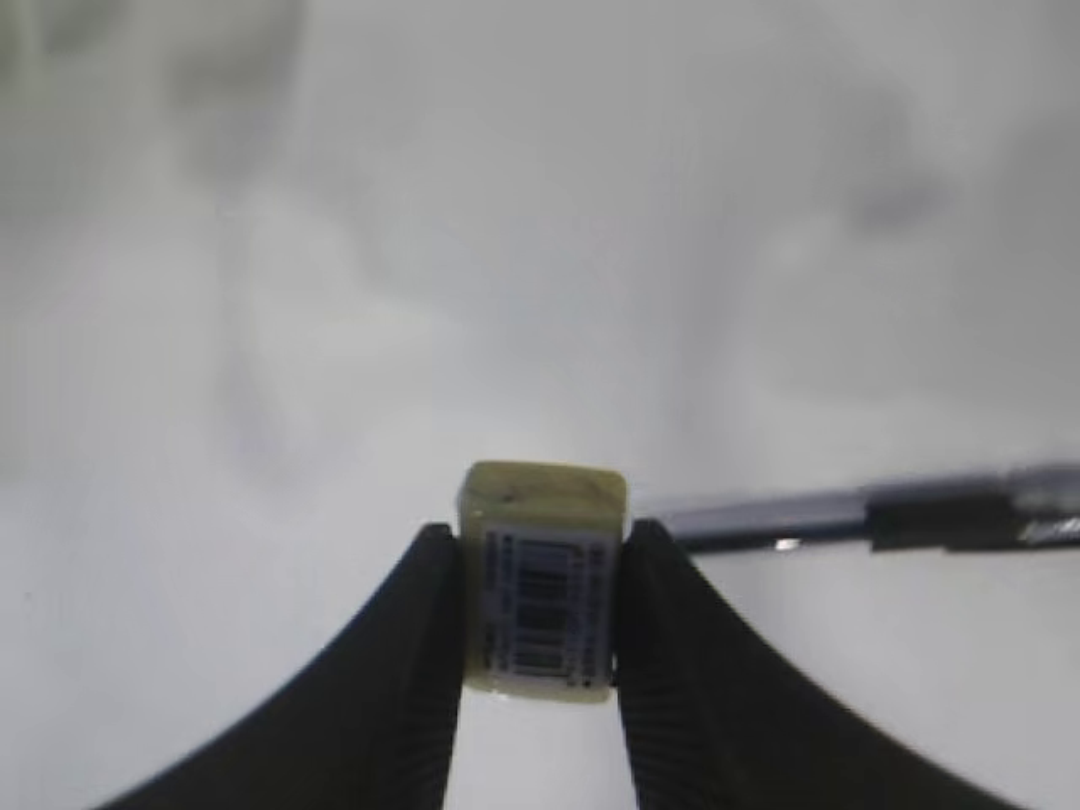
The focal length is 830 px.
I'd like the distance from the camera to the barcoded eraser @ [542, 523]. I'd estimate 10.7cm.
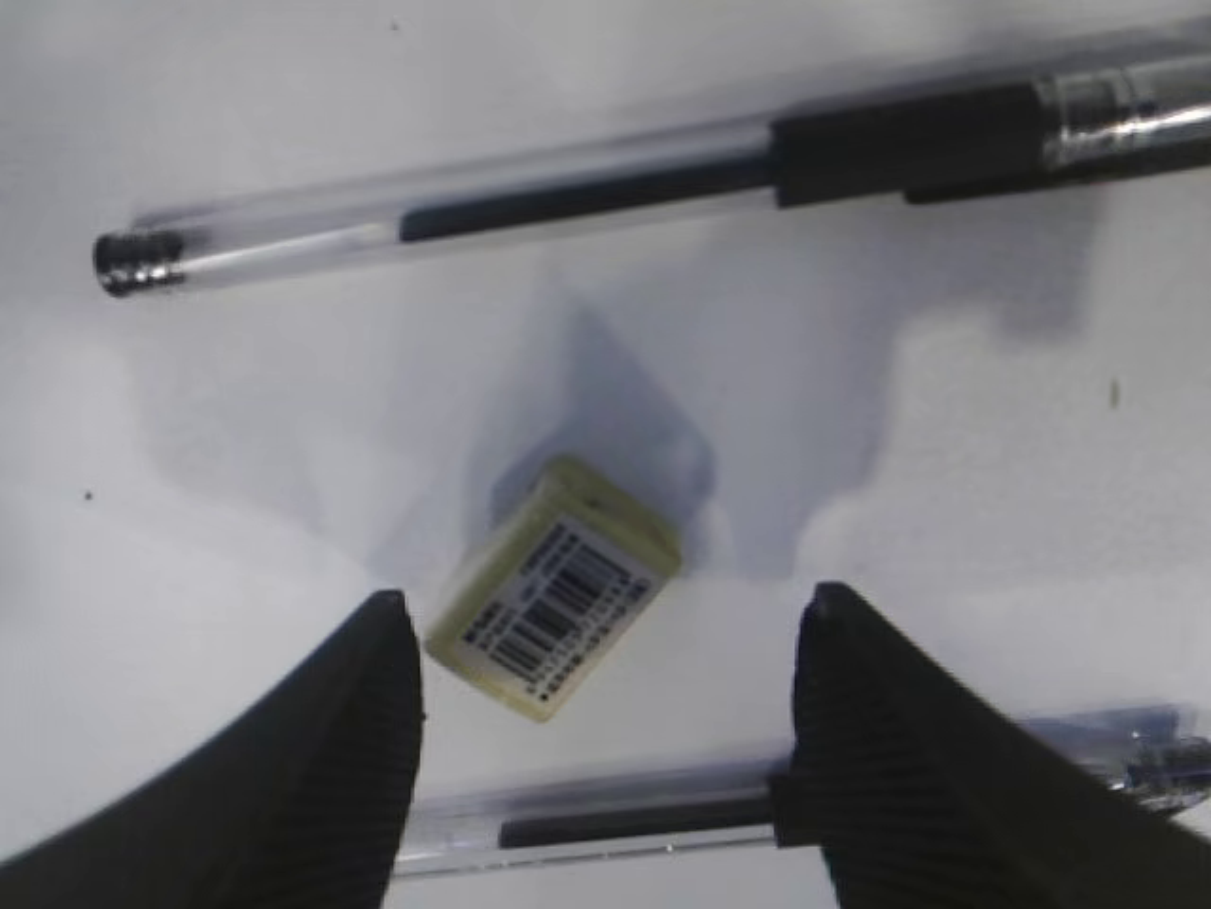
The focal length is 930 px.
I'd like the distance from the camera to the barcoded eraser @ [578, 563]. I'd estimate 12.3cm.
